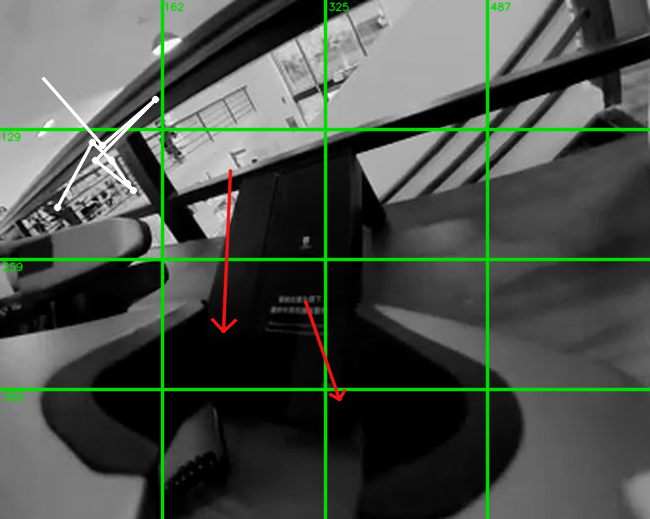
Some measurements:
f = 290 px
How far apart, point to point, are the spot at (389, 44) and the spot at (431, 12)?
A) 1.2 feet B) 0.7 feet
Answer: A
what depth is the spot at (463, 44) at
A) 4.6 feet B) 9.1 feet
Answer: A
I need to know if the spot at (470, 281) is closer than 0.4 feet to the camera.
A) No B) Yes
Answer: A
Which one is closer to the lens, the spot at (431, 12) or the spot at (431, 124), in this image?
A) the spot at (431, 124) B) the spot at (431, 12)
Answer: A
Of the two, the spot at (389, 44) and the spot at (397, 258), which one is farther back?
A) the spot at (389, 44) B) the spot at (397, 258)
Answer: A
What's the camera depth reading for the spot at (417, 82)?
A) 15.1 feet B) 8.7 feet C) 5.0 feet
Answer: C
